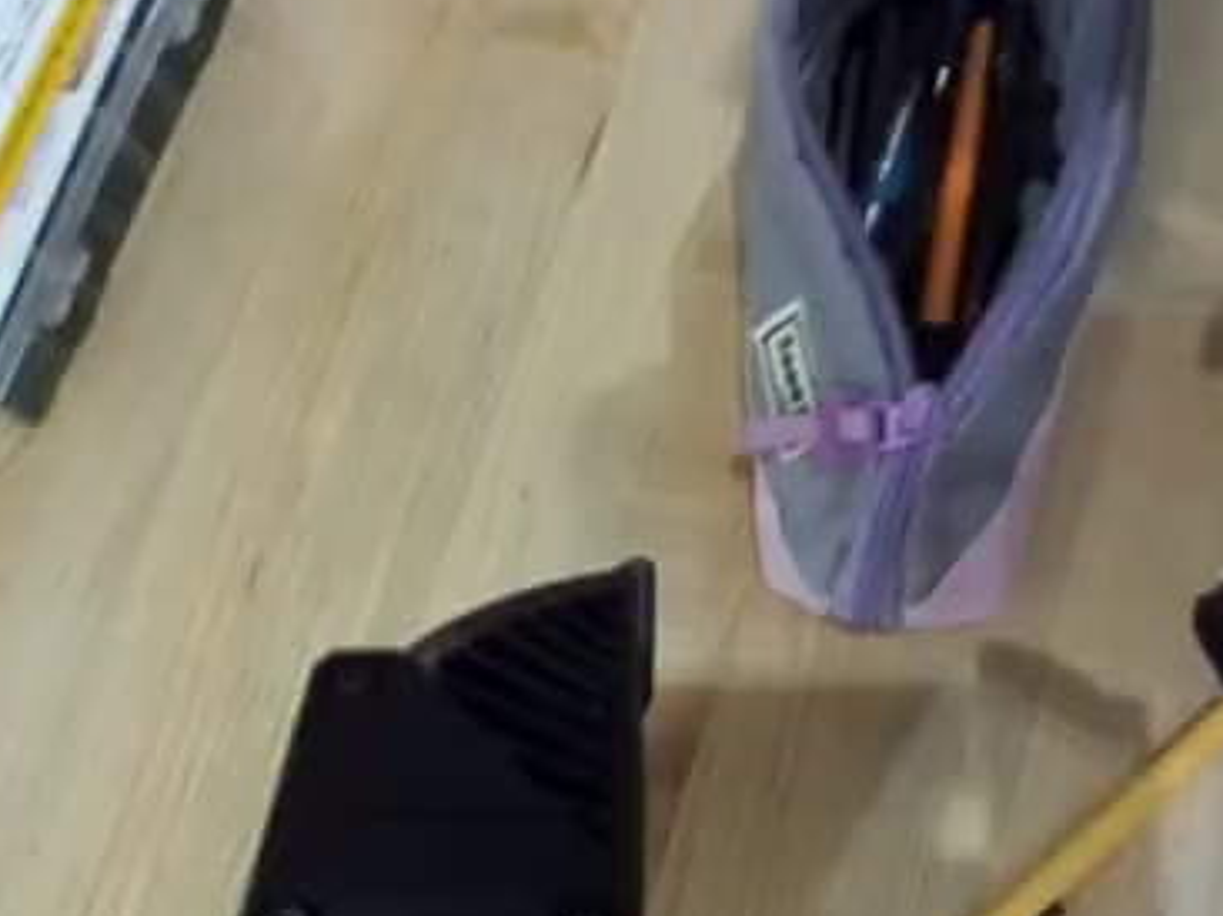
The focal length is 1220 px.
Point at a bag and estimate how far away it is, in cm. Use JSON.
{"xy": [900, 459], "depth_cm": 29.2}
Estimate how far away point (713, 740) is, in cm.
35.9
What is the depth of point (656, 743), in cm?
35.9
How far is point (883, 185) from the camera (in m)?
0.362
